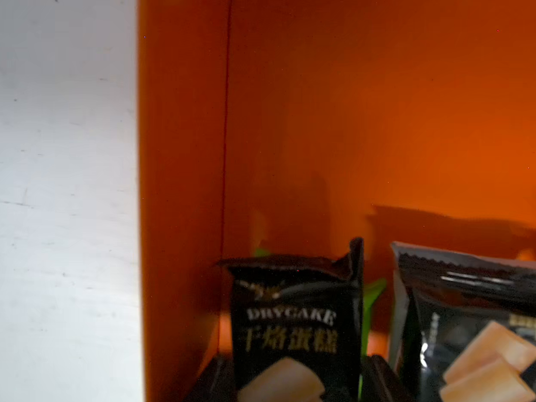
What is the lateral distance, with direction, from the gripper tips to the end black packet at column 295, row 297 (centimeters)? Count right as positive.
-0.1

At what distance from the camera does the shallow orange plastic storage box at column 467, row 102 appear (centimeters)?
10.4

Is the shallow orange plastic storage box leftward or rightward of the gripper?
right

